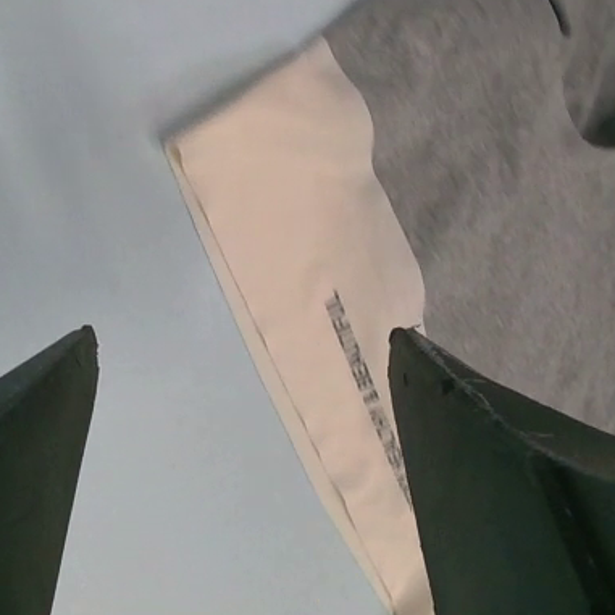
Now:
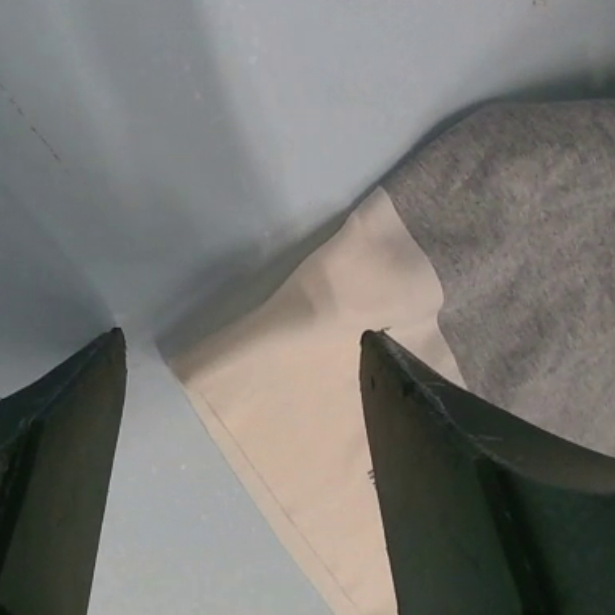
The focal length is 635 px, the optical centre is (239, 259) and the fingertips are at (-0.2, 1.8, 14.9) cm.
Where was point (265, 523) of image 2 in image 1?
[241, 336]
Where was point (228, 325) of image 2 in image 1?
[209, 122]
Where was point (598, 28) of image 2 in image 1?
out of view
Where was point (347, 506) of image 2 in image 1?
[311, 337]
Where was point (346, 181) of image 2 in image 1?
[291, 27]
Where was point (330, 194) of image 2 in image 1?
[282, 29]
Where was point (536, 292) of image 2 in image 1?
[448, 152]
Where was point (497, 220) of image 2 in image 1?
[409, 71]
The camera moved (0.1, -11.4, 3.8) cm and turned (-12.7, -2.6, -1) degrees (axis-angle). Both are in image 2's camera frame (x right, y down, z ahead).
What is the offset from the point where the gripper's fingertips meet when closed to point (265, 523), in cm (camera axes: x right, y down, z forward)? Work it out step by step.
Match in image 1: (241, 336)
Lens distortion: small
Corrected for the turn = (241, 336) rotated by (12.7, 2.6, 1) degrees = (270, 195)
Parallax in y = 195 - 523 = -328 px
Pixels from centre = 195 - 259 = -64 px
Depth = (focal length * move down - pixels from centre * move ahead) / parallax = (635 * (-11.4) - (-64) * 3.8) / (-328) = (-7239 - (-243.2)) / (-328) = -6995.8 / (-328) = 21.3 cm
Right of the camera = (x - centre x) * depth / focal length = (265 - 239) * 21.3 / 635 = 0.9 cm
Down from the camera = (y - centre y) * depth / focal length = (523 - 259) * 21.3 / 635 = 8.9 cm
From the fingertips = (right, down, depth) - fingertips = (0.9, 8.9, 21.3) - (-0.2, 1.8, 14.9) = (1.1, 7.1, 6.4) cm
Between the fingers? no
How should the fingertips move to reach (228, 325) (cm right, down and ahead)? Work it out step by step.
Match in image 1: (209, 122)
Lens distortion: small
Corrected for the turn = (209, 122) rotated by (12.7, 2.6, 1) degrees = (241, -35)
Parallax in y = -35 - 325 = -360 px
Pixels from centre = -35 - 259 = -294 px
Depth = (focal length * move down - pixels from centre * move ahead) / parallax = (635 * (-11.4) - (-294) * 3.8) / (-360) = (-7239 - (-1117.2)) / (-360) = -6121.8 / (-360) = 17.0 cm
Right of the camera = (x - centre x) * depth / focal length = (228 - 239) * 17.0 / 635 = -0.3 cm
Down from the camera = (y - centre y) * depth / focal length = (325 - 259) * 17.0 / 635 = 1.8 cm
From the fingertips = (right, down, depth) - fingertips = (-0.3, 1.8, 17.0) - (-0.2, 1.8, 14.9) = (-0.1, 0.0, 2.1) cm
Between the fingers? maybe
